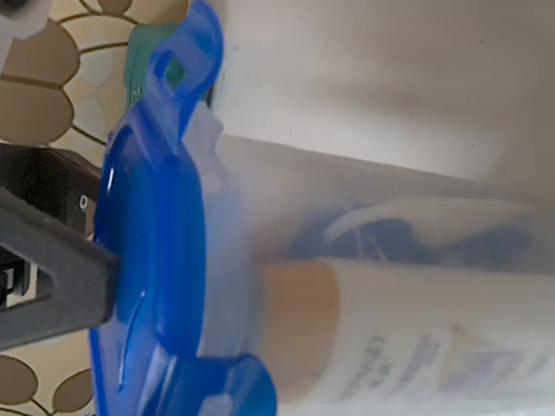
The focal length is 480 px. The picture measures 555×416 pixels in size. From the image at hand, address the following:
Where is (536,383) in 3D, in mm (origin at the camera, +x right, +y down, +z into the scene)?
(70, 47, 159)

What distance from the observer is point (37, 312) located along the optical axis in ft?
0.407

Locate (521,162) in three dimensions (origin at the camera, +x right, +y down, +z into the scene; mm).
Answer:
(82, -15, 196)

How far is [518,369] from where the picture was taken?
14.9cm

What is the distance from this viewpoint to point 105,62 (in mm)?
559

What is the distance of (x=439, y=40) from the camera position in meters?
0.229

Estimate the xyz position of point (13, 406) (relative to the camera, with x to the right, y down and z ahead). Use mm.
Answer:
(-402, 287, 658)

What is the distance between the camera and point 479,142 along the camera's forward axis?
209 mm

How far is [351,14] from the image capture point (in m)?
0.279

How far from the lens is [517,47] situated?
0.200 metres

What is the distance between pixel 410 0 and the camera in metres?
0.244

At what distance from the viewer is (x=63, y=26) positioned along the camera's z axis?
523mm
